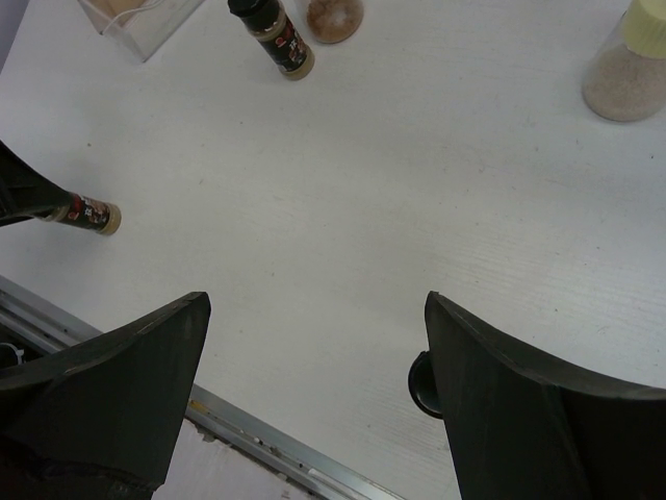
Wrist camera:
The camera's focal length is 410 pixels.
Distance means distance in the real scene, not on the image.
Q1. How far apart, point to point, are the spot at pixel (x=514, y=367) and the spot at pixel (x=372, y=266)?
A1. 29.4 cm

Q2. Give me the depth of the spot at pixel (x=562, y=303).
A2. 31.8 cm

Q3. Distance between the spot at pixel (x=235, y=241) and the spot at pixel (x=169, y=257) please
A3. 8.8 cm

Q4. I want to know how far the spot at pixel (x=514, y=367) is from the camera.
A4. 8.2 cm

